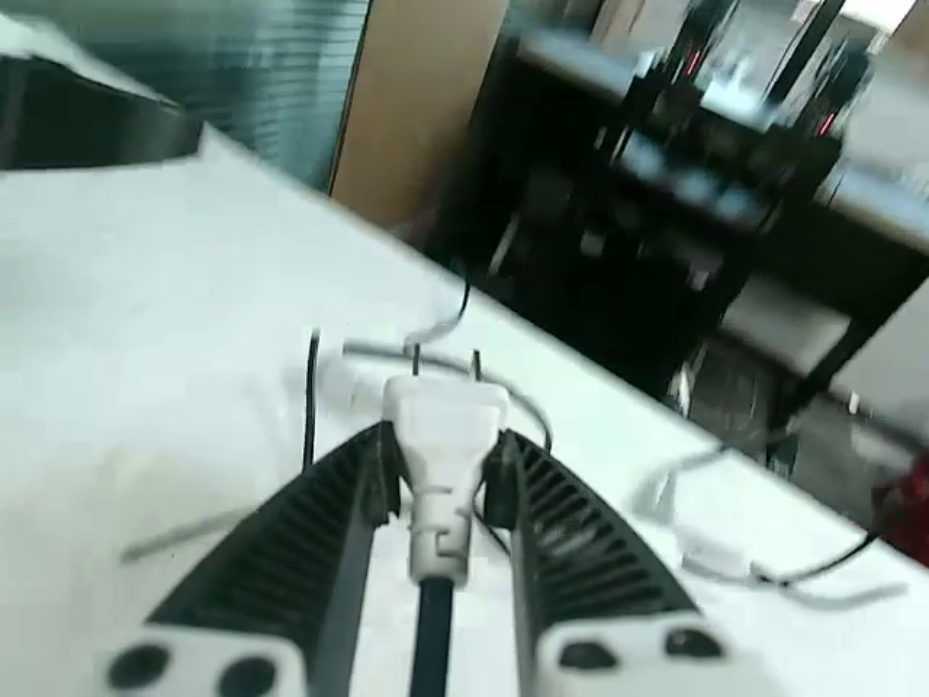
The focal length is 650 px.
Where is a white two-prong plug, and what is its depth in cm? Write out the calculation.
Location: (437, 421)
Opposite edges: (426, 577), (448, 378)
Size in pixels = √((448 − 426)² + (577 − 378)²) = 200 px
True size ≈ 4.1 cm
Depth = focal length × true size ÷ size in pixels = 650 × 4.1 ÷ 200 = 13.3 cm
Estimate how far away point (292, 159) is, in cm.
106.3
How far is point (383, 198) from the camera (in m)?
1.271
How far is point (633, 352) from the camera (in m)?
1.613
